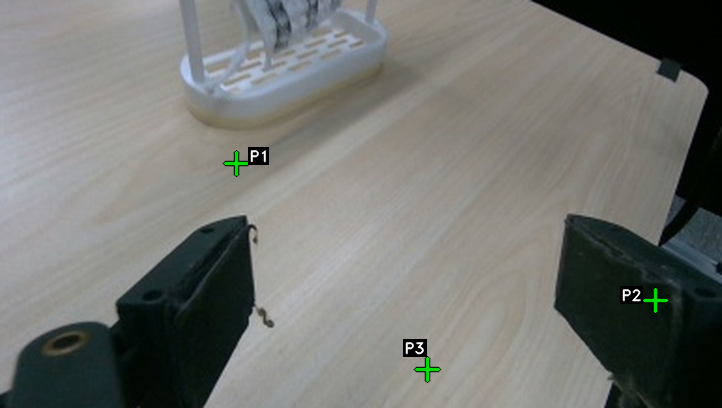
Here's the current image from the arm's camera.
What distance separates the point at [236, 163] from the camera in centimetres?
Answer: 24.6
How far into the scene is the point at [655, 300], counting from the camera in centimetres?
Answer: 6.4
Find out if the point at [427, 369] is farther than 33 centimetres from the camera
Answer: No
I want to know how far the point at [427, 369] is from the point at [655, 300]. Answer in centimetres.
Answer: 13.4
